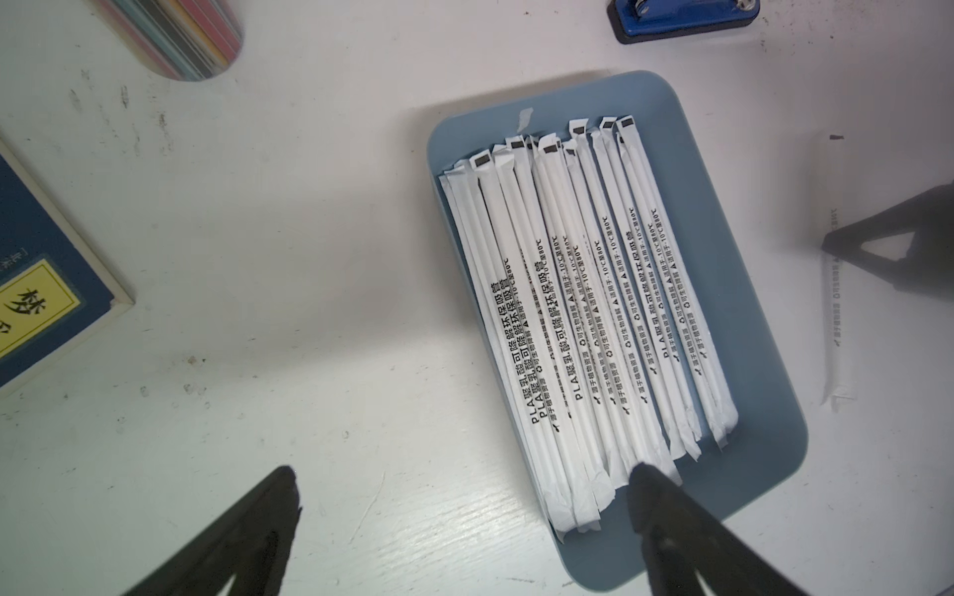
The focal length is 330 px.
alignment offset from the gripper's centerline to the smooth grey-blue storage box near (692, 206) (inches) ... 6.3 to the right; 1.2 up
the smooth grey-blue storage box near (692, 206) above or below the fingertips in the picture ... above
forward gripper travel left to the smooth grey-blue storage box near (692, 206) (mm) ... 181
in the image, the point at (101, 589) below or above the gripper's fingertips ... below
